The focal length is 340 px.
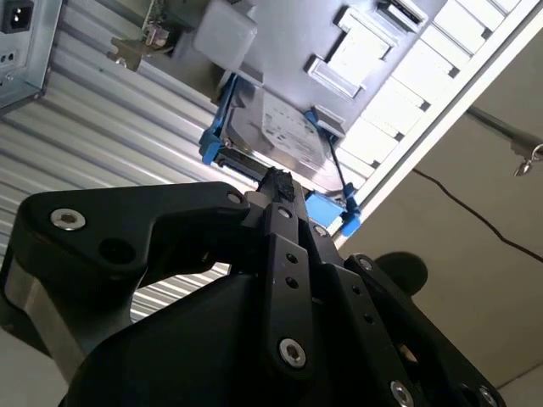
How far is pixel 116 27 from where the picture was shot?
30.1 cm

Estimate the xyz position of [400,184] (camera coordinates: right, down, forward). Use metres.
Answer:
(0.518, -0.073, 1.340)

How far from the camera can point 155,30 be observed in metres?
0.23

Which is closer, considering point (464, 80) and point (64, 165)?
point (464, 80)

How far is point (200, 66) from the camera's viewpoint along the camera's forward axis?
0.31 m

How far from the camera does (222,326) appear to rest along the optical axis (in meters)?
0.07

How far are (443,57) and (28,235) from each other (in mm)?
367

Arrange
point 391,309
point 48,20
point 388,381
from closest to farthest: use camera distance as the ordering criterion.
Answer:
point 388,381 → point 391,309 → point 48,20

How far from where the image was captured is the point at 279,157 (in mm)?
224

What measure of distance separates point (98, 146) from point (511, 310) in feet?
7.15

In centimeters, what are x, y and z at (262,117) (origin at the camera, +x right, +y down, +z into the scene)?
(-0.6, -6.6, 25.9)

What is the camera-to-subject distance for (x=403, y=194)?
1.37m

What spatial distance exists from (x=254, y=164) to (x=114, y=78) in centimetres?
20.7

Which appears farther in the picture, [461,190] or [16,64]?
[461,190]

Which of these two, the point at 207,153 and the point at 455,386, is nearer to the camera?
the point at 455,386

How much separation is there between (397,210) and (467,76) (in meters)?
1.14

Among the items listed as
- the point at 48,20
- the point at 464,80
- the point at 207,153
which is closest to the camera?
the point at 207,153

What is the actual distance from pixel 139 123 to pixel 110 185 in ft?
0.29

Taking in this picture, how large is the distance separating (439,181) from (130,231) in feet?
4.75

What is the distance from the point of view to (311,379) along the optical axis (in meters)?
0.06

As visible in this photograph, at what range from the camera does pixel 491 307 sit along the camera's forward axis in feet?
5.85

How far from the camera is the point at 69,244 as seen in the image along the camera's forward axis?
0.06 metres

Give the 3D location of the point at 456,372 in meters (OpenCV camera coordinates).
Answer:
(0.046, 0.042, 0.082)
